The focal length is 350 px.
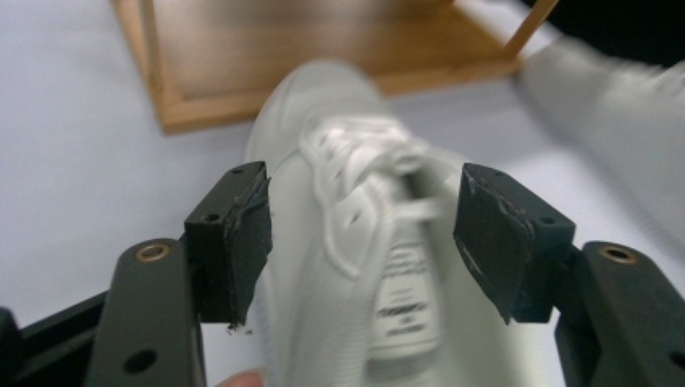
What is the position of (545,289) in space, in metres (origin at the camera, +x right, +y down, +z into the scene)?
(0.046, 0.022, 0.080)

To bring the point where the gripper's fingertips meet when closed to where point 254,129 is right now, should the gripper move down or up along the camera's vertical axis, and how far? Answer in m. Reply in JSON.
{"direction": "up", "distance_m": 0.034}

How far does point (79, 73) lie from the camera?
246mm

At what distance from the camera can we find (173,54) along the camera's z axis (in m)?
0.279

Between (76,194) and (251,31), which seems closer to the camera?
(76,194)

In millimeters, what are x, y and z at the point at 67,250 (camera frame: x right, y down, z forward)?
(-138, 29, 174)

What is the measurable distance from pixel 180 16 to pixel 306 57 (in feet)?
0.383

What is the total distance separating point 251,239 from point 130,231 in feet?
0.454

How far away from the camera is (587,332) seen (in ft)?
0.220

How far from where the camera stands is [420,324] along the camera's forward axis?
14.7 centimetres

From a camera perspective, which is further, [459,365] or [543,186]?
[543,186]

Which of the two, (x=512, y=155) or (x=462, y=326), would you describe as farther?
(x=512, y=155)

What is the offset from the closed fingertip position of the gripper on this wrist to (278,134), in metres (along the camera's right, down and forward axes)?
(-0.039, -0.028, 0.083)

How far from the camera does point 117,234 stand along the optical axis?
18.6cm

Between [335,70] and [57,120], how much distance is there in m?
0.178

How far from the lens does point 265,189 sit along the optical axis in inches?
3.94

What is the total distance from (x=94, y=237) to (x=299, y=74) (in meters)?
0.147

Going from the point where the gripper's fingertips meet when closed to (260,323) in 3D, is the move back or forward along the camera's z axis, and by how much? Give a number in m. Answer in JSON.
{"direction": "forward", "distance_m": 0.071}

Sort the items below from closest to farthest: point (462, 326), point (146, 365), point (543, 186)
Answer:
1. point (146, 365)
2. point (462, 326)
3. point (543, 186)

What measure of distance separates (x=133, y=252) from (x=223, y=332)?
117 millimetres

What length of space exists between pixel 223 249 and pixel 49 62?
0.269 metres

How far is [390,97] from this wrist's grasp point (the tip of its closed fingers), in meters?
0.249

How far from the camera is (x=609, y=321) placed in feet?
0.186

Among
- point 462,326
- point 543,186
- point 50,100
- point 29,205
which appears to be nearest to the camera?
point 462,326

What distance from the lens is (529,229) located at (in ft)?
0.254

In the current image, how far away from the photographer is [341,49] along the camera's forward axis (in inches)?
14.16

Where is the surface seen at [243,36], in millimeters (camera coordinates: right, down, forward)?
(-92, -146, 323)
